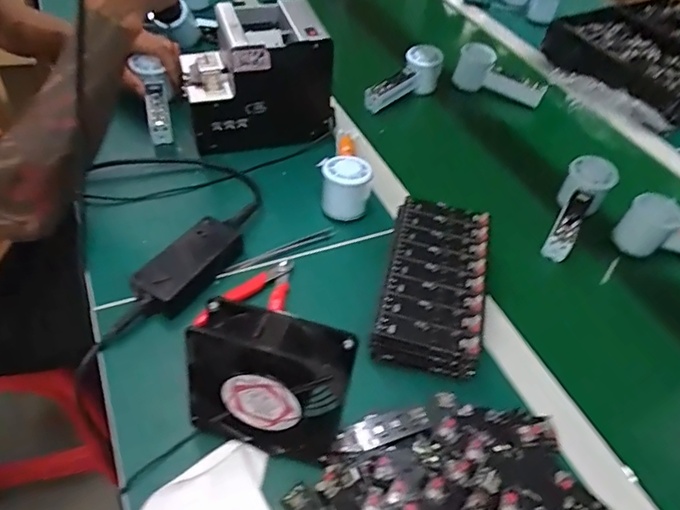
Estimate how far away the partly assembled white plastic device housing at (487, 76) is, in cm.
85.2
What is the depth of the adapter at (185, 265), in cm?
53.4
